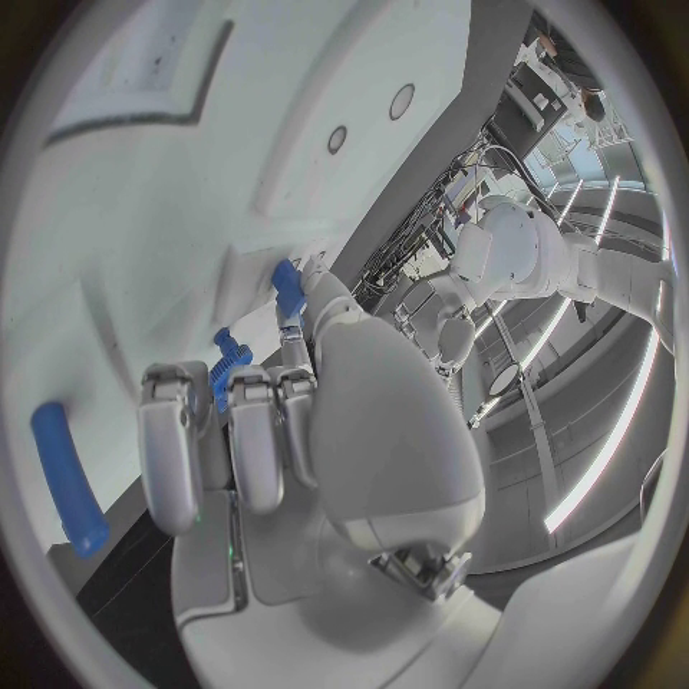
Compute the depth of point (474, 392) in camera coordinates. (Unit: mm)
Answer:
Its depth is about 2870 millimeters.
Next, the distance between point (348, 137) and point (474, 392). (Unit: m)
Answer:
I get 3.741 meters.
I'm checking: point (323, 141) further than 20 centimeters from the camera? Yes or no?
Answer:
No.
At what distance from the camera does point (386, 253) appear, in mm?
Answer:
Looks like 562 millimeters.
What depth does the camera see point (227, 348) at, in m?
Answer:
About 0.130 meters from the camera.
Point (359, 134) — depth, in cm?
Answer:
8.0 centimeters.
